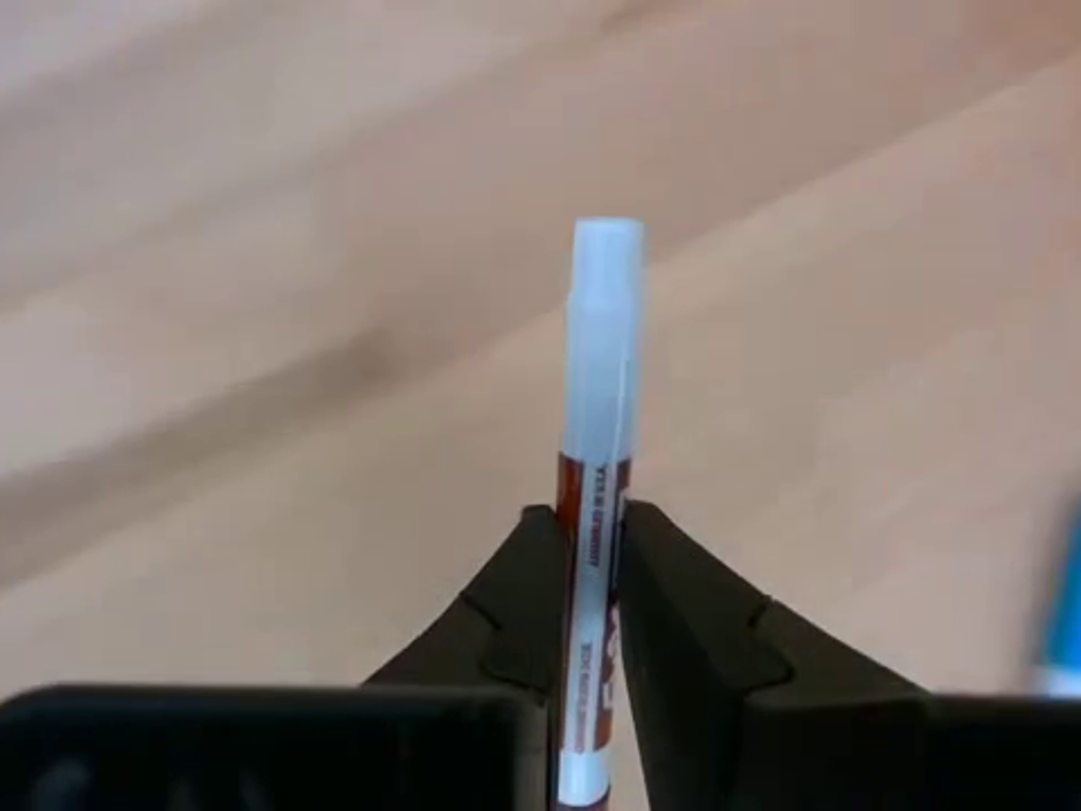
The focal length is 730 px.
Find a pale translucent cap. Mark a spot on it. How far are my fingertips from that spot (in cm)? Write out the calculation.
Where the fingertips would meet: at (564, 541), depth: about 11.0 cm
Pale translucent cap: at (609, 284), depth: about 9.3 cm
Ahead = object depth - fingertip depth = 9.3 - 11.0 = -1.7 cm
Right of the fingertips: about 0.4 cm
Down from the fingertips: about -3.5 cm
Total distance = sqrt(ahead^2 + right^2 + down^2) = sqrt((-1.7)^2 + 0.4^2 + (-3.5)^2) = 3.9 cm
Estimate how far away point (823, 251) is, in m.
0.163
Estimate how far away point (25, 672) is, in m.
0.141
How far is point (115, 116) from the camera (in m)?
0.131
